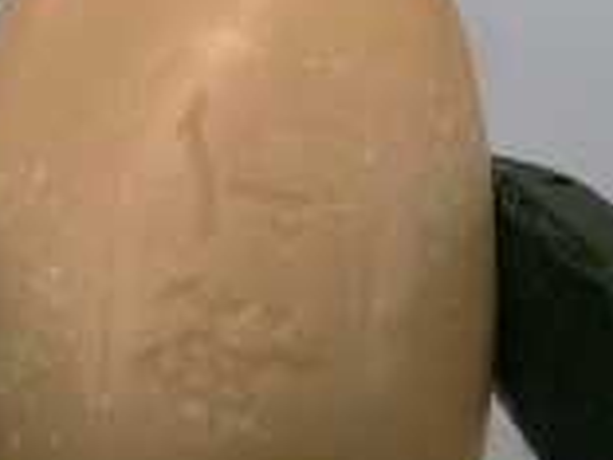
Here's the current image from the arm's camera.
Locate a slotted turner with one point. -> I can't see the slotted turner here.
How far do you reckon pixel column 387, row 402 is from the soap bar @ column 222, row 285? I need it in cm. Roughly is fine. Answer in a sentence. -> A straight line from pixel column 387, row 402 to the soap bar @ column 222, row 285 would be 2 cm long.
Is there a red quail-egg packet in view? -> nope
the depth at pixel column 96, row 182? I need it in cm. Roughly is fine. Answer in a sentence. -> Looking through the camera, pixel column 96, row 182 is about 8 cm away.
